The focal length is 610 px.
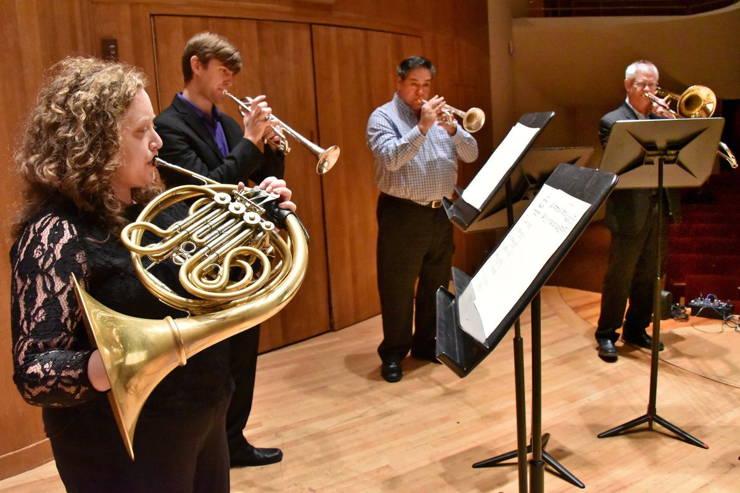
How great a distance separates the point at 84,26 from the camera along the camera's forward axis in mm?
2943

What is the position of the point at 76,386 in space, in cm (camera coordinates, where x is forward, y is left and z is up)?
(111, 54, -26)

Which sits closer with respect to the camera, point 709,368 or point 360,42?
point 709,368

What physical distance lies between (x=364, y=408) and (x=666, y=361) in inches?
70.6

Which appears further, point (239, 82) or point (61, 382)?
point (239, 82)

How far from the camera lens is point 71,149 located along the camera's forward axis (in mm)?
1238

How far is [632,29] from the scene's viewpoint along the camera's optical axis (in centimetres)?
631

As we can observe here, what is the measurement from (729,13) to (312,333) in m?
3.94

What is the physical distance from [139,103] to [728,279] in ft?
12.2

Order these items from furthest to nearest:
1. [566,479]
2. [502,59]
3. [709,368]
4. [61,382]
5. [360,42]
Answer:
[502,59] > [360,42] > [709,368] > [566,479] > [61,382]

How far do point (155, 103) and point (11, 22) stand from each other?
870 mm

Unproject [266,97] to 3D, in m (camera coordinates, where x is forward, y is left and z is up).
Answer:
(3.78, 0.64, 0.93)

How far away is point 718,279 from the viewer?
12.6 ft

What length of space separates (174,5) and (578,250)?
13.1 ft

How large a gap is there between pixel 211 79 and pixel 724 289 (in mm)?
3320

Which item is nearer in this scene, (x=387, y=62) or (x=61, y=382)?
(x=61, y=382)

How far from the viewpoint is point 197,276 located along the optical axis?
1.24 metres

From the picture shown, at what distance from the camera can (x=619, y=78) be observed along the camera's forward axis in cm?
650

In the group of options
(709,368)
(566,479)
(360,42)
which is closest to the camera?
(566,479)

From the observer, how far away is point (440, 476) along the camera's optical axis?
243 centimetres

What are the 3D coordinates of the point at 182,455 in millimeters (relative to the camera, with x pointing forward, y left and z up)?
(1355, 418, -467)

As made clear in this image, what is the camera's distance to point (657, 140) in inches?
103

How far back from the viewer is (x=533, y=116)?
1.97 m
